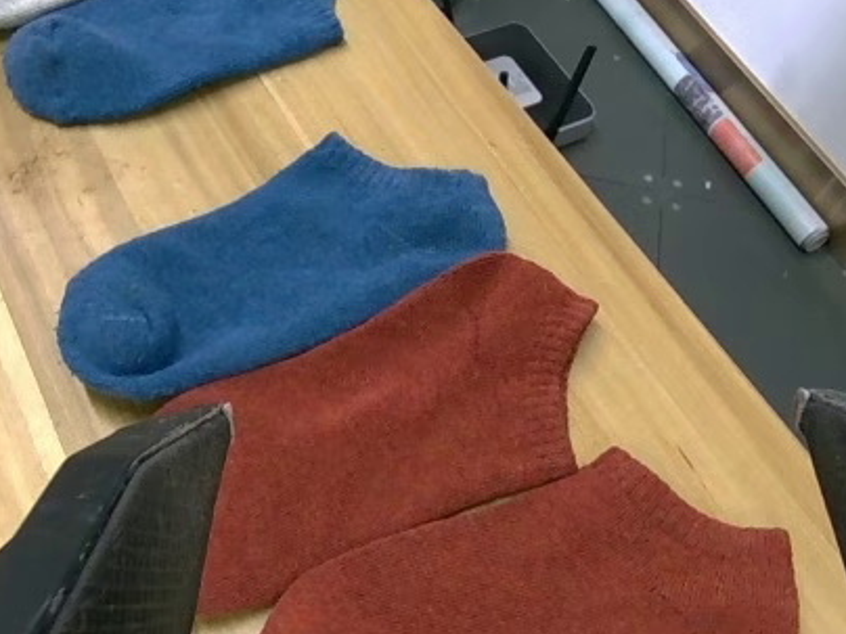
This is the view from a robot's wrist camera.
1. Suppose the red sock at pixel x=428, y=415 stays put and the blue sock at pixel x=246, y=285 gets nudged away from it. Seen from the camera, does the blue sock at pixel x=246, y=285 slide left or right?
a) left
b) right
a
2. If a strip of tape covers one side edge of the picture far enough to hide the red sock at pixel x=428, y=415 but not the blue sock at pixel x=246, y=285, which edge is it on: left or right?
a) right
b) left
a
